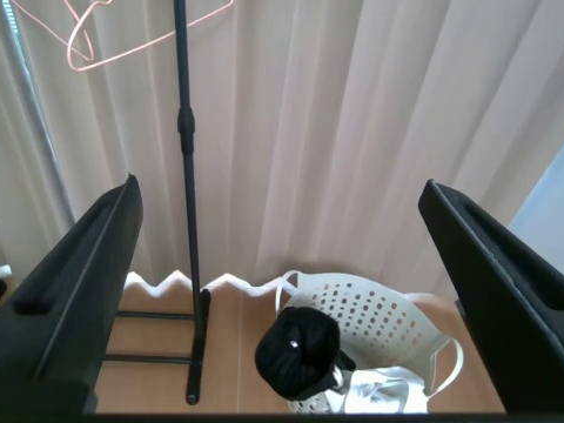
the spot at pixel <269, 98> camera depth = 96 cm
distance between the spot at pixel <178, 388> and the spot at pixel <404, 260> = 88 cm
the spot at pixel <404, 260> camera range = 141 cm
